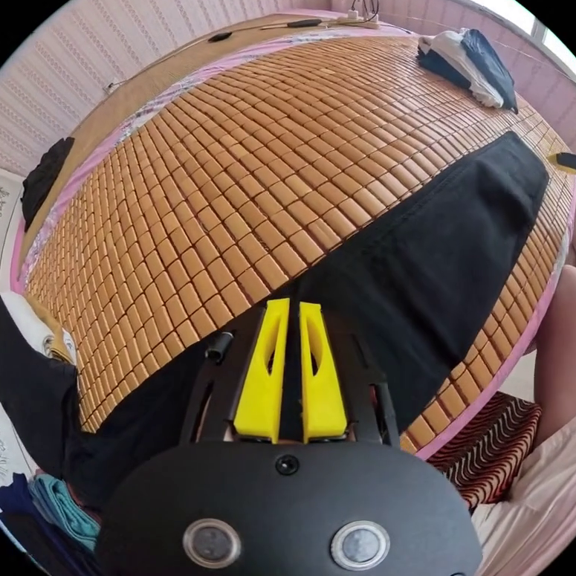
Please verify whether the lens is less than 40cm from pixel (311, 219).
Yes.
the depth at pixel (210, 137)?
Approx. 32.3cm.
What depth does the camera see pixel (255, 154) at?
Approx. 29.7cm.
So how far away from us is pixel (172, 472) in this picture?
Approx. 3.8cm.
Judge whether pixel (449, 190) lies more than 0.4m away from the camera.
No.
